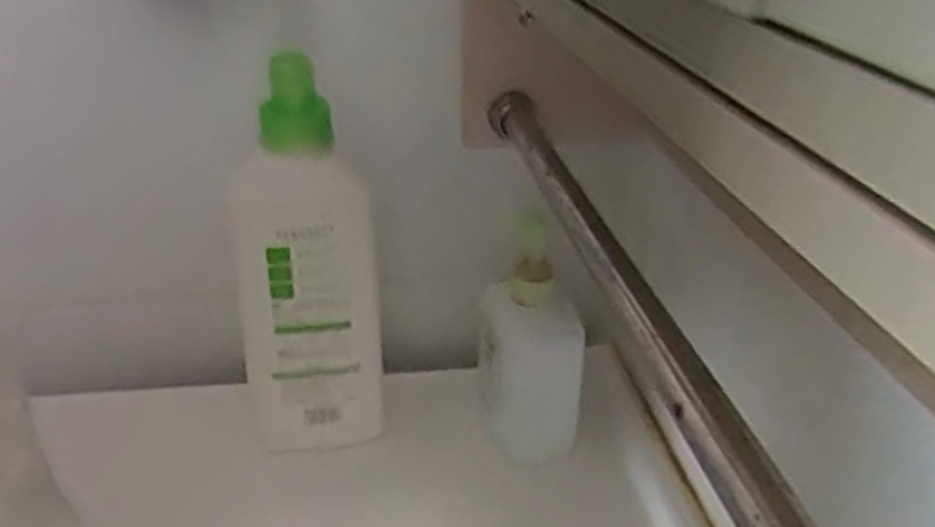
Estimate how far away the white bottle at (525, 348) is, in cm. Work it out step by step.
Edges: (540, 259), (525, 464)
True size ~ 14.8 cm
Size in pixels = sqrt((540 - 525)**2 + (464 - 259)**2) = 206 px
Focal length ~ 820 px
Distance = focal length * true size / size in pixels = 820 * 14.8 / 206 = 58.9 cm
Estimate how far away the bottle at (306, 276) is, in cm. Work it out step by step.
Edges: (286, 50), (324, 449)
True size ~ 27.0 cm
Size in pixels = sqrt((324 - 286)**2 + (449 - 50)**2) = 401 px
Distance = focal length * true size / size in pixels = 820 * 27.0 / 401 = 55.2 cm
